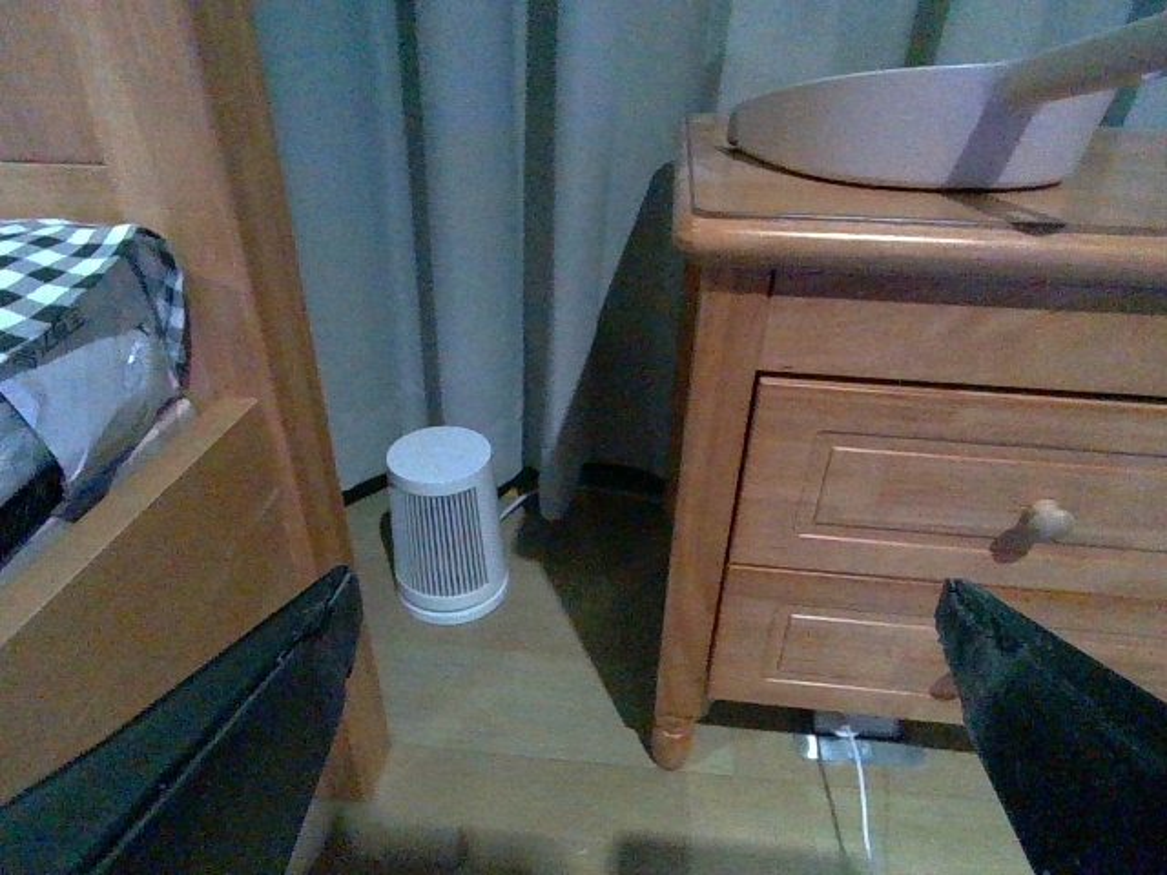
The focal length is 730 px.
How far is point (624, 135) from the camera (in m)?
0.72
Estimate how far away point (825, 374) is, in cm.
41.7
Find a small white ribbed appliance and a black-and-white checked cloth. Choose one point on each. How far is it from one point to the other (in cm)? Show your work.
Small white ribbed appliance: pixel (447, 524), depth ≈ 76.5 cm
Black-and-white checked cloth: pixel (66, 270), depth ≈ 31.4 cm
Offset in the image plane ≈ 17.9 cm
Depth offset = 76.5 − 31.4 = 45.1 cm
Distance = √(offset in the image plane² + depth offset²) = √(17.9² + 45.1²) = 48.5 cm
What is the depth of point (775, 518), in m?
0.48
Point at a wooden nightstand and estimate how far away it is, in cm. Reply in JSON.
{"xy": [876, 474], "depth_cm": 44.9}
